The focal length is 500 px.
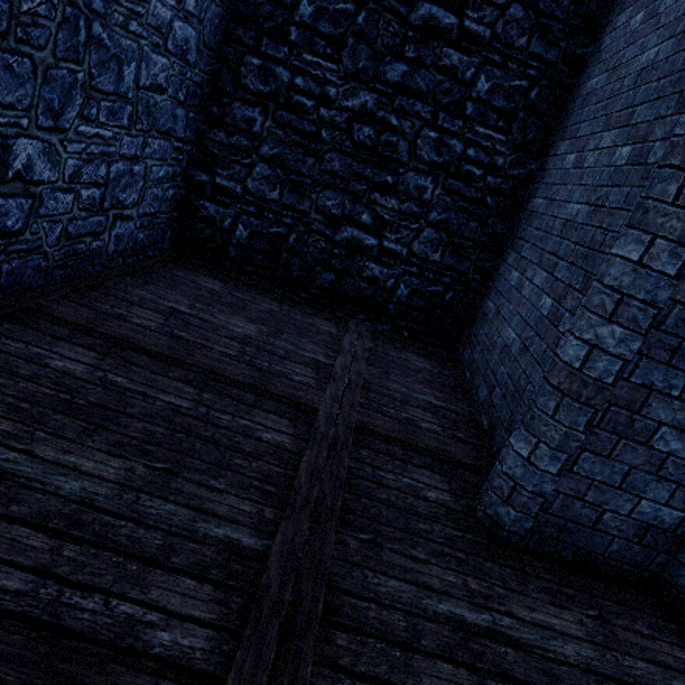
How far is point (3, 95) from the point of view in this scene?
385 cm

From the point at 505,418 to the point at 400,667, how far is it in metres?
3.06

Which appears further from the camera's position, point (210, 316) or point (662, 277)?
point (210, 316)

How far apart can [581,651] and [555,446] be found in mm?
1252

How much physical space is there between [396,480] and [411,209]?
15.4 feet

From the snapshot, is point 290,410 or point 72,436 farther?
point 290,410

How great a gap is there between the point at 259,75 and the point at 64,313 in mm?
4417

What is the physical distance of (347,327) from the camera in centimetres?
697

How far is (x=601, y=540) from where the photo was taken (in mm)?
3537

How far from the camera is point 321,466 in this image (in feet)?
11.9

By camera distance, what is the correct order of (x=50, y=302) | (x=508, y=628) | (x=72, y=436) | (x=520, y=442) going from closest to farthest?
(x=508, y=628) < (x=72, y=436) < (x=520, y=442) < (x=50, y=302)

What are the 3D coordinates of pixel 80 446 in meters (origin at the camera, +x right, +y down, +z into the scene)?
(-1.58, 0.64, 3.08)

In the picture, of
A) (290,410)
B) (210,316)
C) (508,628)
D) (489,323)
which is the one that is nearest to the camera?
(508,628)

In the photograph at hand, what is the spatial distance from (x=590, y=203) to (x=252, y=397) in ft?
12.3

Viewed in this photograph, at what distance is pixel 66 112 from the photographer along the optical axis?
4.54 m

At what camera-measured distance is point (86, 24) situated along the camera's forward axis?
4.43 meters

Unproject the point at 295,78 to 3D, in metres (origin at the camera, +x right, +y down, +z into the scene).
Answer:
(-0.63, -3.59, 7.11)

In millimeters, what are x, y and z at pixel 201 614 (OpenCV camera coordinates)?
(-648, 1266, 2282)

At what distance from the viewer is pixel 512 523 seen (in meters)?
3.56

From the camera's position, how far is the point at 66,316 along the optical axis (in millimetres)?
4496

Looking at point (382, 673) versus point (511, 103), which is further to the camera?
point (511, 103)

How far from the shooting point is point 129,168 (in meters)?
5.87

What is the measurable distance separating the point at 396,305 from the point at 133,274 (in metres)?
3.78
